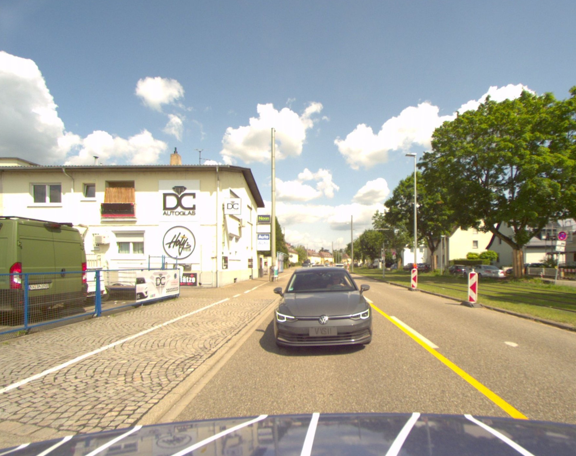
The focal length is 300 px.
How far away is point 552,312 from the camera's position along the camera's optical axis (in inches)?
345

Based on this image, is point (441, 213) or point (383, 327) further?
point (441, 213)

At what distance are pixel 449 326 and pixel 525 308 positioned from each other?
5.38 metres

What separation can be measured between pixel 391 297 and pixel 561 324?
6.95 m

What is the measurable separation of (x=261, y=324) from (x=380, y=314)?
11.8 feet

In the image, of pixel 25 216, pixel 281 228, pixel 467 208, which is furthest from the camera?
pixel 281 228

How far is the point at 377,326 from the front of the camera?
703 cm

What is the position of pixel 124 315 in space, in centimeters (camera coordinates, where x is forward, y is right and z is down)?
(945, -500, 274)

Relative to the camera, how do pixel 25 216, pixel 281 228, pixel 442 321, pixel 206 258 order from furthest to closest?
pixel 281 228 > pixel 25 216 > pixel 206 258 > pixel 442 321

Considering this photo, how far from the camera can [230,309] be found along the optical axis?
34.3ft

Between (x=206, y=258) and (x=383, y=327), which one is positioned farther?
(x=206, y=258)

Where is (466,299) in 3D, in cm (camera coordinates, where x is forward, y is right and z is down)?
(1155, 755, 299)

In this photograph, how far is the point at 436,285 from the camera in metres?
19.7

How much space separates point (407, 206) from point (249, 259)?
22639 mm

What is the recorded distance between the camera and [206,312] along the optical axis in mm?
9889

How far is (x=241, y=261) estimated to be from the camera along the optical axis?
2275cm

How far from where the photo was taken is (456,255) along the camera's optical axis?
185 ft

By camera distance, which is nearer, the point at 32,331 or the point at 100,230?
the point at 32,331

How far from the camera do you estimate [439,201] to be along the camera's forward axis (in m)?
38.4

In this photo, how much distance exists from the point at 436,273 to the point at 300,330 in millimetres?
32728

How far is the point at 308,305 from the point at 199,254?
46.9ft

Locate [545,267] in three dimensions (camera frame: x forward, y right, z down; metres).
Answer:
(29.43, 28.19, 4.23)

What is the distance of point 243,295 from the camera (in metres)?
15.3
